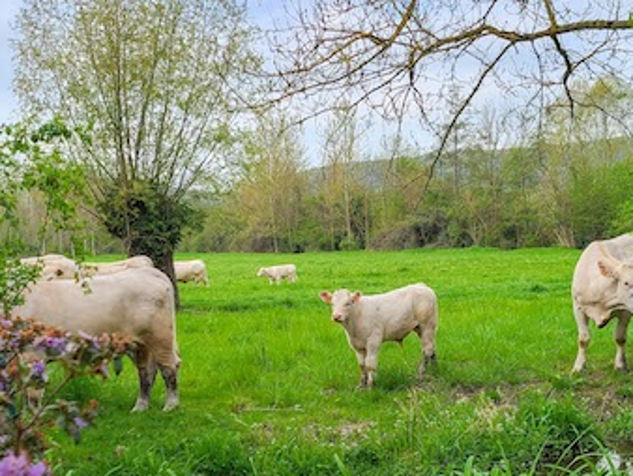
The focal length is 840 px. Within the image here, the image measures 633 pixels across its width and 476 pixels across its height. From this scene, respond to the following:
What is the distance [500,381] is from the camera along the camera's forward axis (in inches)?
358

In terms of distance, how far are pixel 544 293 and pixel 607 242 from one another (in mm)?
8817

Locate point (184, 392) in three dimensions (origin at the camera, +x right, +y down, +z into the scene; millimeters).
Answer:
(-1409, 1655, 8862)

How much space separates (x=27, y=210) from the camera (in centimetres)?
854

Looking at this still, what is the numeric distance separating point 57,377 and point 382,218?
3844 cm

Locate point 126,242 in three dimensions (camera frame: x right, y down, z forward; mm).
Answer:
(-4237, 135, 18788)

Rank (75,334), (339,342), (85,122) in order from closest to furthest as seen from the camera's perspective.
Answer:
1. (75,334)
2. (339,342)
3. (85,122)

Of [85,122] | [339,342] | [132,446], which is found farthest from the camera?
[85,122]

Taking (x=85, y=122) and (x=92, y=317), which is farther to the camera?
(x=85, y=122)

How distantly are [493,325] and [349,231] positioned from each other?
2954 cm

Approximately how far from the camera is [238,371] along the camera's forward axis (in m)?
9.65

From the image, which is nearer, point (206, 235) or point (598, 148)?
point (598, 148)

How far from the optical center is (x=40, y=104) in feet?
59.3

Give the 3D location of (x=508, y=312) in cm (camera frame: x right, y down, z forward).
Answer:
(335, 132, 1475)

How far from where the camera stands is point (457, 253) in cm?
3497

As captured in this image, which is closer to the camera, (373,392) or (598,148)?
(373,392)

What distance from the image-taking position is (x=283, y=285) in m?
24.2

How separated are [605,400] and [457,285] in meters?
12.6

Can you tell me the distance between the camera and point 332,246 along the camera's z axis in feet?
142

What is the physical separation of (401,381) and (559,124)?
10.1ft

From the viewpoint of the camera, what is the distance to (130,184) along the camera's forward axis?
59.9 feet

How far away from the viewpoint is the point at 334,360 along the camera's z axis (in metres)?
10.2

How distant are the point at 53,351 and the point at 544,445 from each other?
5.21 meters
